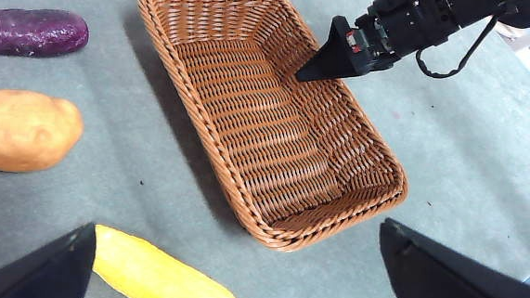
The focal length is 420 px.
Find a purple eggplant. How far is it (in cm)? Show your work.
Position in the image: (11, 30)
Opposite edges: (11, 55), (12, 10)
Size in pixels = √((12 − 11)² + (55 − 10)²) = 45 px
True size ≈ 4.0 cm
Depth = focal length × true size ÷ size in pixels = 420 × 4.0 ÷ 45 = 37.3 cm
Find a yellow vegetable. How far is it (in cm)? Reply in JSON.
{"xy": [169, 289], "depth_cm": 29.5}
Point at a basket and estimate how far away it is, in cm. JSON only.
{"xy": [344, 218], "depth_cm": 36.4}
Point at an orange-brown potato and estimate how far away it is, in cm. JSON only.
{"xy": [11, 131], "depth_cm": 29.5}
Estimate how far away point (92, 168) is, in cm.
36.4
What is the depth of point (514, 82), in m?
0.81
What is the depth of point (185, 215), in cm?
37.5
